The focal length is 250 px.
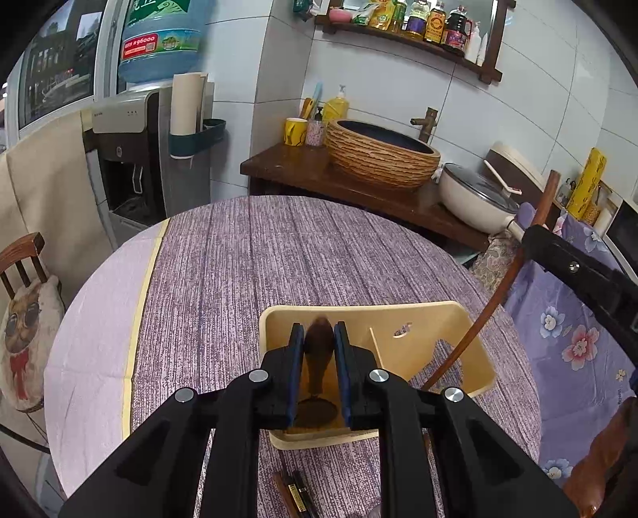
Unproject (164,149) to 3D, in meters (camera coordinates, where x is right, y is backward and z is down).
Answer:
(-0.406, -0.492, -0.310)

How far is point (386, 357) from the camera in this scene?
0.18m

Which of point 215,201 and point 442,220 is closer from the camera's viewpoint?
point 442,220

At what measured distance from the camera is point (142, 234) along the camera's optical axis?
0.35 metres

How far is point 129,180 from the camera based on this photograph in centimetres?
55.1

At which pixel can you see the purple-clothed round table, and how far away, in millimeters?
(239,259), 358 millimeters

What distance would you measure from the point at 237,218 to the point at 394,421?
1.426 ft

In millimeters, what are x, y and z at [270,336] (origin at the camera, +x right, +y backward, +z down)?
(-26, -127, 37)

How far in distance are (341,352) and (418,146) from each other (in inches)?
34.11

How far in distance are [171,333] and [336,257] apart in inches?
10.78

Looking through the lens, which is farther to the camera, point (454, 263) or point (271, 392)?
point (454, 263)

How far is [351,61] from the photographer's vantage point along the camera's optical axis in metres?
0.71

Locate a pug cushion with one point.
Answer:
[24,331]

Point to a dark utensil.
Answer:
(295,494)

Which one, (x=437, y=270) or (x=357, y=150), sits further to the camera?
(x=357, y=150)

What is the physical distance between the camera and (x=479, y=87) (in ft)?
2.02

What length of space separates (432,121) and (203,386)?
3.279ft

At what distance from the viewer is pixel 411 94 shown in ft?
2.42

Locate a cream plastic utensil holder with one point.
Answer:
(477, 360)

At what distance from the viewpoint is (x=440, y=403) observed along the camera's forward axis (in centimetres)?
6.3

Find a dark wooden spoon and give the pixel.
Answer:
[317, 359]

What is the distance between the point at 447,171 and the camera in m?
0.60
